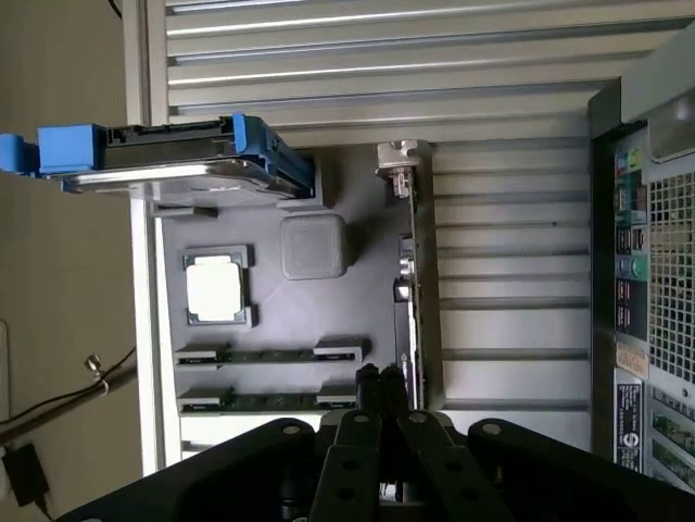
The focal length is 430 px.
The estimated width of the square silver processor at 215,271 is 5 centimeters.
